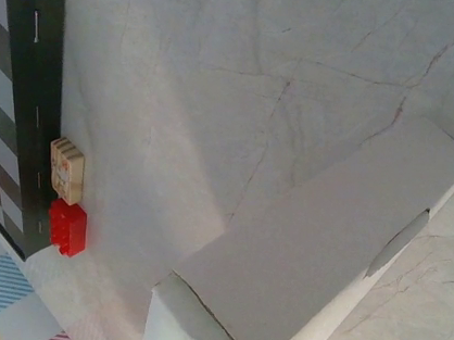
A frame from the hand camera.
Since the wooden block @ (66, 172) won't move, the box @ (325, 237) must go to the left in the image to meet it.
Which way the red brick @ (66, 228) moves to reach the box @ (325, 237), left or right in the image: right.
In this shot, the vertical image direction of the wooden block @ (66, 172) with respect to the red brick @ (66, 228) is up.
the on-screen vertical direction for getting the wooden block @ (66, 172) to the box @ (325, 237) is down
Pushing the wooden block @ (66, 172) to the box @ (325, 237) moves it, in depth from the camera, closer
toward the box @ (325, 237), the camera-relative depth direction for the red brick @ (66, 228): closer
